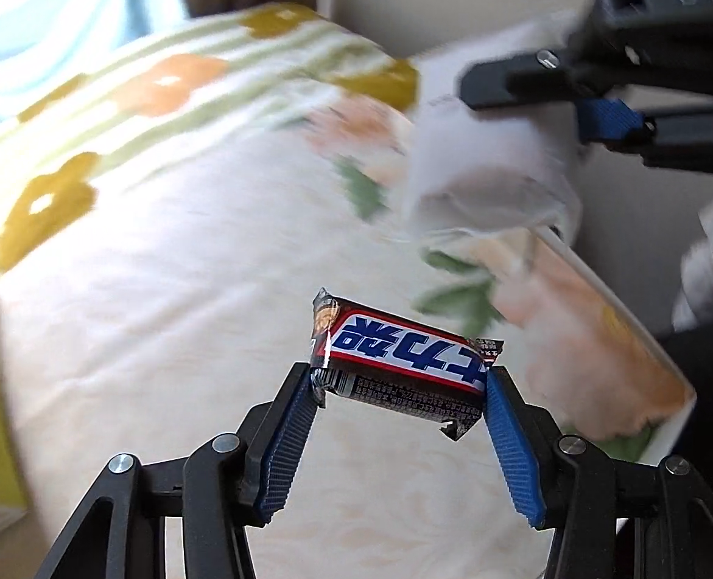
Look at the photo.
Input: Find the depth of pixel (463, 54). (Unit: cm)
Output: 12.5 centimeters
Input: Would you say pixel (238, 405) is behind pixel (416, 560), depth-wise, from the camera's view?
Output: yes
Input: What distance separates pixel (228, 92) from pixel (238, 405) (cm)?
Output: 71.2 centimeters
Input: What distance is pixel (228, 92) from the camera at (cm)?
Output: 69.1 centimeters
Input: Checking: how far is pixel (213, 566) from pixel (579, 52) (cm)?
Output: 14.3 centimeters
Input: Work out which of pixel (634, 288) and pixel (213, 566) is closer to the camera.
Output: pixel (213, 566)
